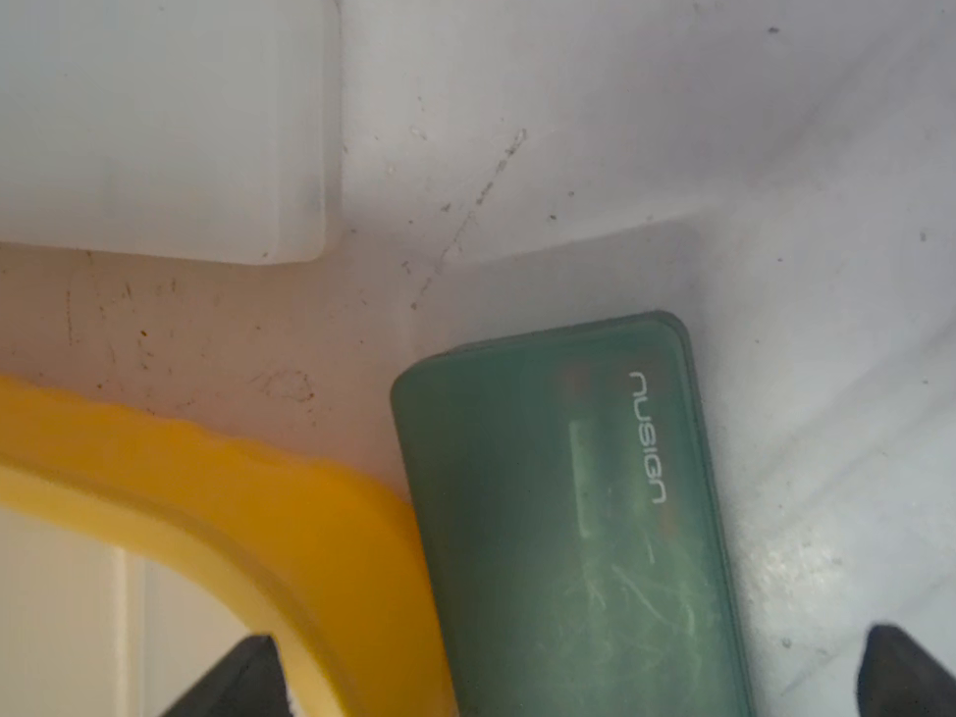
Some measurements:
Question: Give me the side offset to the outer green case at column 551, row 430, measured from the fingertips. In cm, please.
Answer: It comes to 0.3 centimetres left.

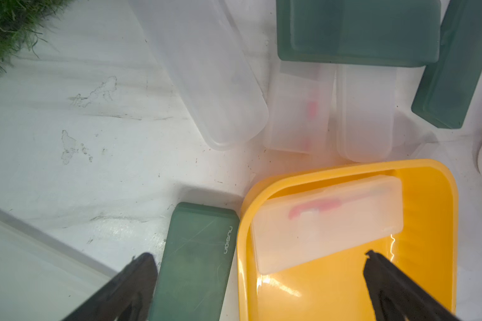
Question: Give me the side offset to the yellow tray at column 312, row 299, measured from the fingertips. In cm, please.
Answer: It comes to 6.1 centimetres right.

